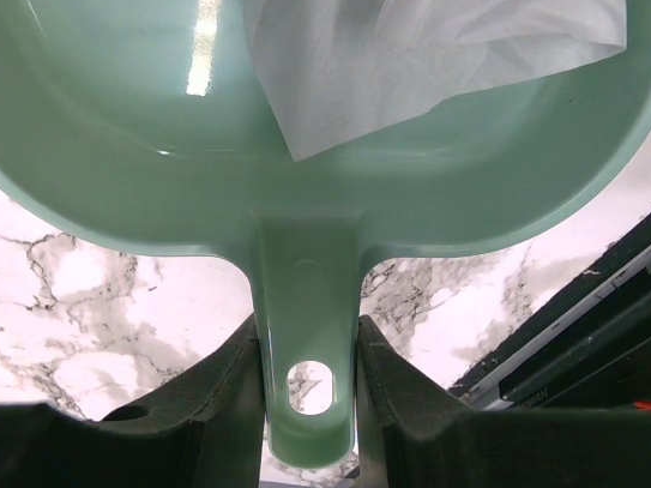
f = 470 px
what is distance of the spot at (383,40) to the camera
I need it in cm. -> ~10.8 cm.
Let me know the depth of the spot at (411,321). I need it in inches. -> ~8.4 in.
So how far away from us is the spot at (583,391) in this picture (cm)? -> ~24.3 cm.
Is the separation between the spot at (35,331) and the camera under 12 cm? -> No.
